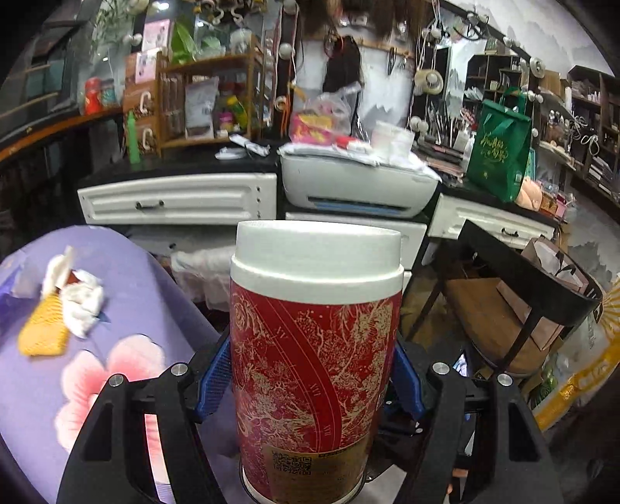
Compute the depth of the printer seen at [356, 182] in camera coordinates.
54.2 cm
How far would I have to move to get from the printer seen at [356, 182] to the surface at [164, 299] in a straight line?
47.7 cm
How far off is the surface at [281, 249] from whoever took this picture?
6.2 cm
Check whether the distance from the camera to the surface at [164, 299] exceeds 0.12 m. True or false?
true
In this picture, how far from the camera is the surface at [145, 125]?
65.2 cm
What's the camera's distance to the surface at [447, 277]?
68.3 cm
